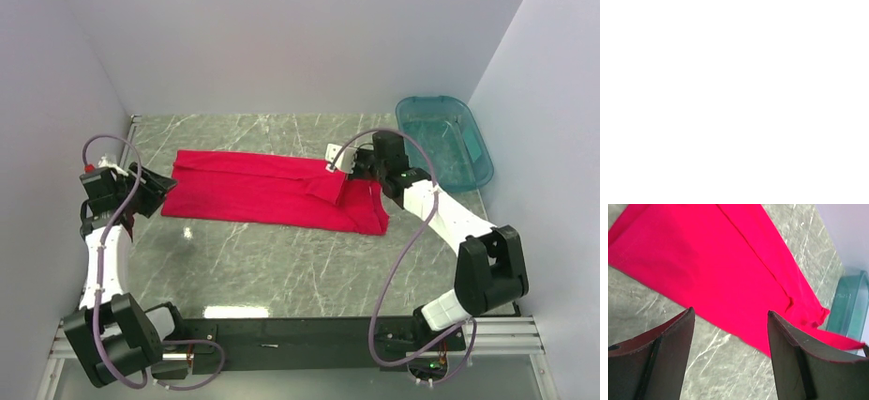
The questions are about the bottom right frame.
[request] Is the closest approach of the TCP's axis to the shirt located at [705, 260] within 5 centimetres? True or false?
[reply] false
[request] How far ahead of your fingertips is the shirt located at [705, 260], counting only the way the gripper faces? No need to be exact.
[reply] It's 0.16 metres.
